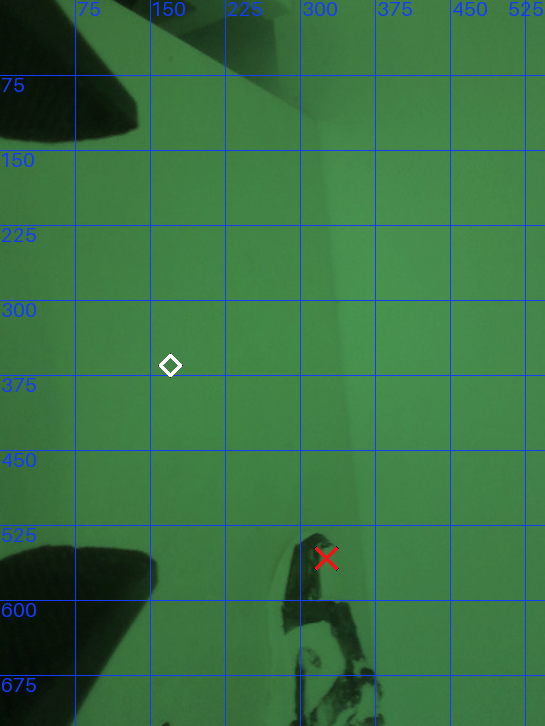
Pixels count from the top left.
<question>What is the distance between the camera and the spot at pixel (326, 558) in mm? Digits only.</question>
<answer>496</answer>
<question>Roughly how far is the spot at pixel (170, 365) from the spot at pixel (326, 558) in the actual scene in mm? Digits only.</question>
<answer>192</answer>
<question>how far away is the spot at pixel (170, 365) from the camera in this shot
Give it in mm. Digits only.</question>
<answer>406</answer>
